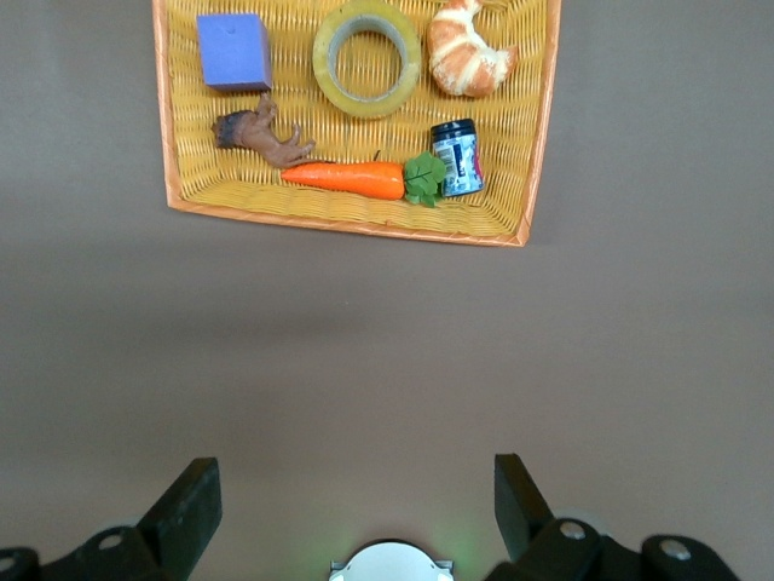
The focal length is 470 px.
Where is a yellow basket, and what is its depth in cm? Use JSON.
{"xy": [232, 184], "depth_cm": 54.0}
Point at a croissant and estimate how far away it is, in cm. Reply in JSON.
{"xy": [466, 67], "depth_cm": 48.1}
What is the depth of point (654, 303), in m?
0.592
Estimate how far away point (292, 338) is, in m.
0.582
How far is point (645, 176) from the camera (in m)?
0.555
